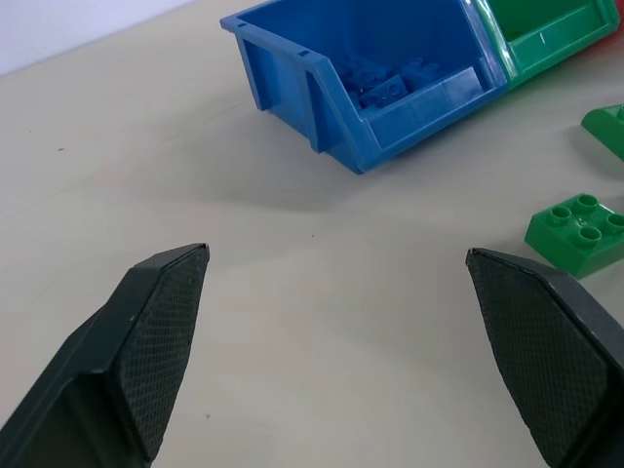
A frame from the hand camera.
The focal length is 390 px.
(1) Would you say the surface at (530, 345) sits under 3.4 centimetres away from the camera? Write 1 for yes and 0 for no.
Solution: 0
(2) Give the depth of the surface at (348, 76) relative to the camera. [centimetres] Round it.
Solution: 33 centimetres
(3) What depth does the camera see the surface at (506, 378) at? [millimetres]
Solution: 82 millimetres
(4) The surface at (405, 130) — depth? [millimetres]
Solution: 232 millimetres
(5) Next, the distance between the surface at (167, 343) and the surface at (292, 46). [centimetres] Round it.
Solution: 21 centimetres
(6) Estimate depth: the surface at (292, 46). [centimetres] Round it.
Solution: 23 centimetres
